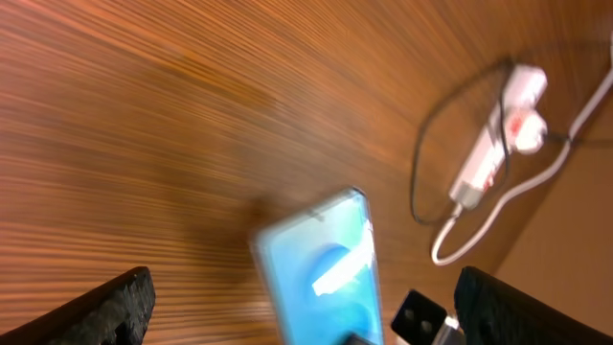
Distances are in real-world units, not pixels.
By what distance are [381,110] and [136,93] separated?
0.717 ft

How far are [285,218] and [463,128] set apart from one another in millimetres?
270

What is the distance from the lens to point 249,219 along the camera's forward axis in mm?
281

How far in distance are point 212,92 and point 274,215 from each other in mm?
129

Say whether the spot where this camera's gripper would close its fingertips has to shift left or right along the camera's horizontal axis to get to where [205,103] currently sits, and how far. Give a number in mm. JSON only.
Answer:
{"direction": "left", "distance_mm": 70}

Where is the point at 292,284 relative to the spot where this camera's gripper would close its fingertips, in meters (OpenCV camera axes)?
(-0.007, 0.025, 0.069)

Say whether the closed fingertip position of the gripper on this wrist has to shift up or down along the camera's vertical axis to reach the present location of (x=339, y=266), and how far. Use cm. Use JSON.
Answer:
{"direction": "down", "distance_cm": 2.1}

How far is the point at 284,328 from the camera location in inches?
6.68

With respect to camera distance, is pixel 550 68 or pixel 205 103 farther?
pixel 550 68

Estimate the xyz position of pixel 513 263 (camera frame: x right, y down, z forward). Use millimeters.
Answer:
(493, 214, 734)

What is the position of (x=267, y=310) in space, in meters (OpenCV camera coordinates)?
(-0.045, 0.154, 0.349)

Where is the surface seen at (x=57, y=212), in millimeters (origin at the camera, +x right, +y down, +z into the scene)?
(-159, 25, 196)

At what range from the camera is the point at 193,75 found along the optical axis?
20.6cm

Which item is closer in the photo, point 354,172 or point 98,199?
point 98,199

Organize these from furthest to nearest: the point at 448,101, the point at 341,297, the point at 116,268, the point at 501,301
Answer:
the point at 448,101, the point at 116,268, the point at 341,297, the point at 501,301

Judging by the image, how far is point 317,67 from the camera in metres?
0.253

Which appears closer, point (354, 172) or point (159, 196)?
point (159, 196)

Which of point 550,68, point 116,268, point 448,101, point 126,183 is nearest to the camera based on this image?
point 126,183

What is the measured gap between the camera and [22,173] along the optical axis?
0.584 ft

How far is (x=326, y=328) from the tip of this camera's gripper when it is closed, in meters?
0.107

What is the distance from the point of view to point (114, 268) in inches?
9.11

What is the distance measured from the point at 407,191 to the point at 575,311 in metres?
0.557

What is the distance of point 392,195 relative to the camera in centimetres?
38.4

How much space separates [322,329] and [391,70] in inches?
9.22

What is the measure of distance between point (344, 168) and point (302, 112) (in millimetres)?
84

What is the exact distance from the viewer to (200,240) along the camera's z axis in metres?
0.262

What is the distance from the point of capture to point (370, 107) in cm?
30.2
